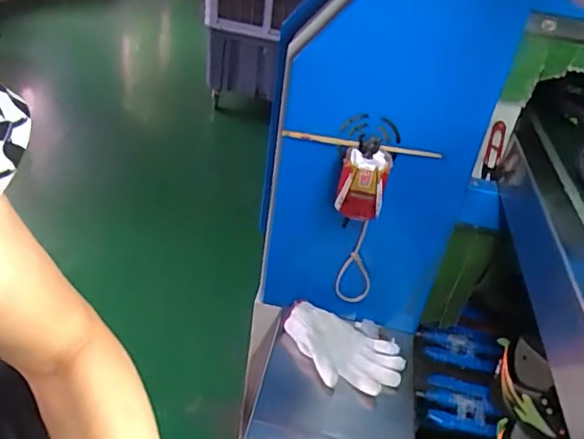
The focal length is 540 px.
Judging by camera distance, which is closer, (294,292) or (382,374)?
(382,374)

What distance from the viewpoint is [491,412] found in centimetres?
86.8

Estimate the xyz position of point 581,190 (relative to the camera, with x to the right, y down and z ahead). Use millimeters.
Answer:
(343, -34, 641)

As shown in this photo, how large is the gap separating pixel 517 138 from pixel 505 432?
406 mm

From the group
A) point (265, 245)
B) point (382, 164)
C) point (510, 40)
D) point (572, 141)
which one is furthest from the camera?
point (265, 245)

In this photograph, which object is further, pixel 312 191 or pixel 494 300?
pixel 494 300

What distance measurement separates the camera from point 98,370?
0.404 m

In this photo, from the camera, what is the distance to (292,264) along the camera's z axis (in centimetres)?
92.8

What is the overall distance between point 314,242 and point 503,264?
1.172 feet

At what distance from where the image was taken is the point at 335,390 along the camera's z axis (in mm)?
828

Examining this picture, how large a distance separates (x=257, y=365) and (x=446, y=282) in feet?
1.257

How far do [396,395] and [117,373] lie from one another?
56.1cm

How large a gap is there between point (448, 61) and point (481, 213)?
0.233 m

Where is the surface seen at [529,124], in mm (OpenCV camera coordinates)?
(363, -145, 823)

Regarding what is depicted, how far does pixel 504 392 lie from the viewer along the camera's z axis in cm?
83.5

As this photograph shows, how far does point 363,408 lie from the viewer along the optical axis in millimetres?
822

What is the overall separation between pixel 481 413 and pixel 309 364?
11.21 inches

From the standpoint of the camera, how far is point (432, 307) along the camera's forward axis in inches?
38.08

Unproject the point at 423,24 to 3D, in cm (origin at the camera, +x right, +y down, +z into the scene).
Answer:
(16.7, -24.7, 68.7)

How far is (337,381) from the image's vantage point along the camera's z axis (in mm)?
834

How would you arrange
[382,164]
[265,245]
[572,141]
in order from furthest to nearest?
[265,245] → [572,141] → [382,164]

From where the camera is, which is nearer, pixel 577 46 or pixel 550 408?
pixel 577 46

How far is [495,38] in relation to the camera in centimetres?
65.7
